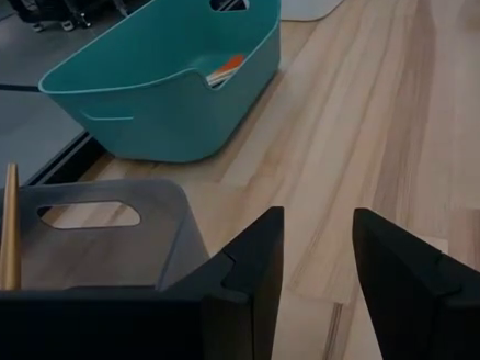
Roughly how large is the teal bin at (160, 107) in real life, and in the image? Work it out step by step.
Real size ≈ 20.9 cm
Edges: (94, 137), (278, 10)
Apparent size = √((278 − 94)² + (137 − 10)²) = 224 px
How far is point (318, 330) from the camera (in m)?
0.177
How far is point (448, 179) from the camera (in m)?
0.232
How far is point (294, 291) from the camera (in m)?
0.195
